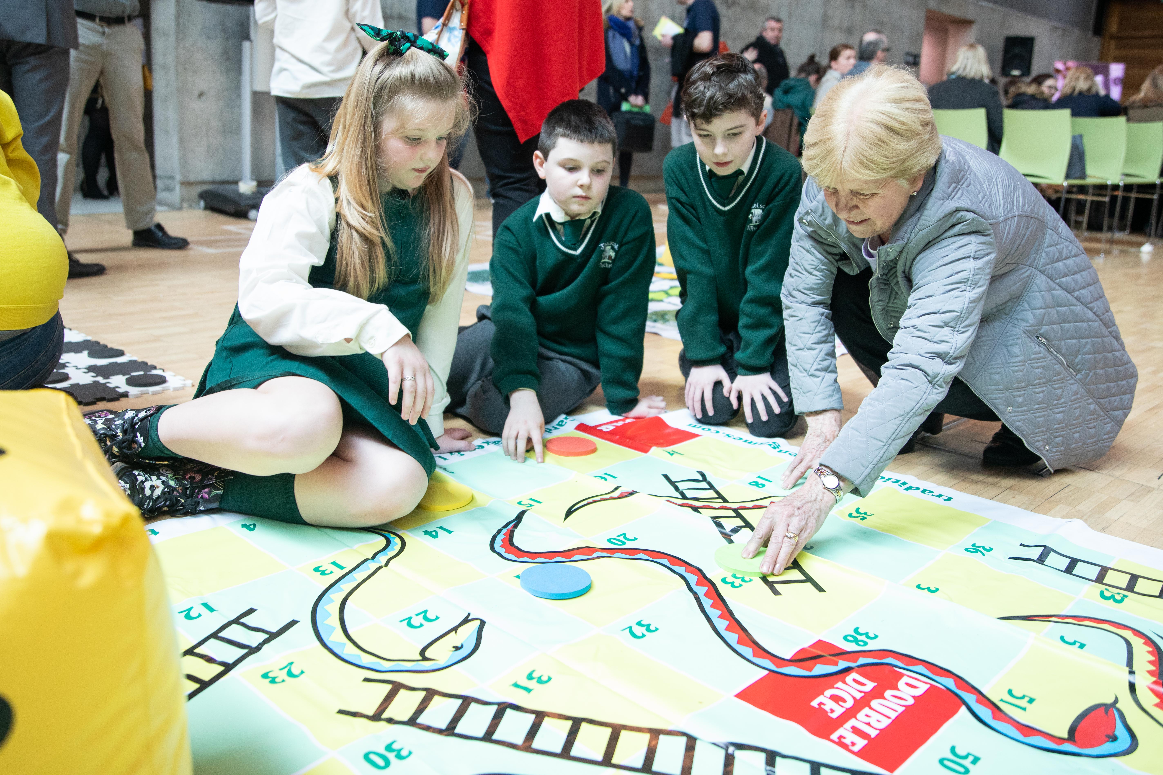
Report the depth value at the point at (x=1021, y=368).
Around 7.1 feet.
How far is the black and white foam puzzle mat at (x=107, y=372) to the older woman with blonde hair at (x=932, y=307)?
Around 5.8 feet, point to point.
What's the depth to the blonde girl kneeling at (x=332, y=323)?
I'd say 6.2 feet.
